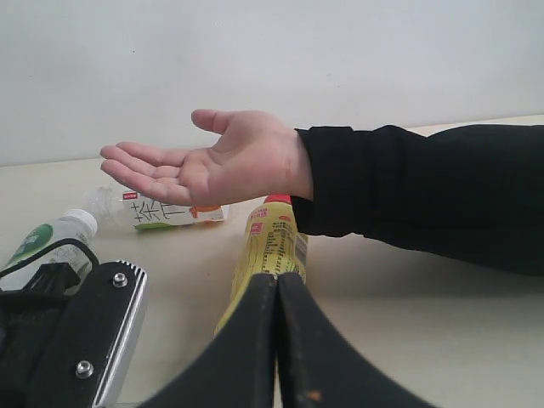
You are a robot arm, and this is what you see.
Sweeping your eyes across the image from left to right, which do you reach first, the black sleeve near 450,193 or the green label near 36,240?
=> The green label.
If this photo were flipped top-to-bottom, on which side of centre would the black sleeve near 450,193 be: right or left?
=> Right.
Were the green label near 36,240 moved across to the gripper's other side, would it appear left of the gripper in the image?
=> No.
